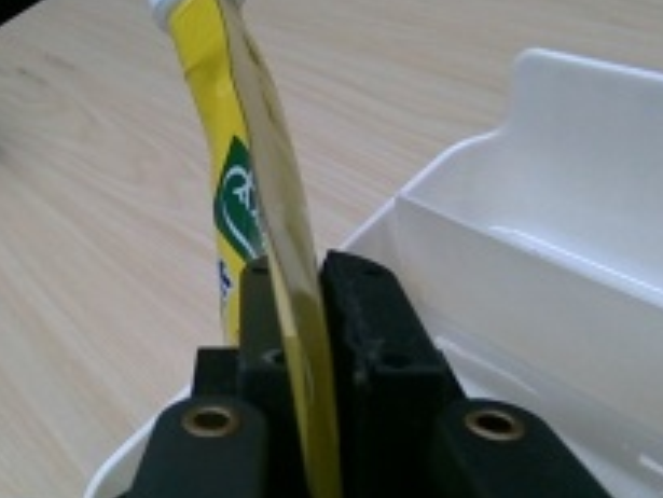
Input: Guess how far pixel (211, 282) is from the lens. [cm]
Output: 34.7 cm
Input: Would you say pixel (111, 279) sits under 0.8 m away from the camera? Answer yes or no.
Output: Yes
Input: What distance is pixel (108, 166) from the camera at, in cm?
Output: 44.0 cm
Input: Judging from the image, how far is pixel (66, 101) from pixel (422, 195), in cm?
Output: 33.6 cm
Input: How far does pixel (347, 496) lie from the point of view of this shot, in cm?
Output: 7.9 cm
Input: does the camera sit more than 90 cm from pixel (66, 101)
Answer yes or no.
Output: No
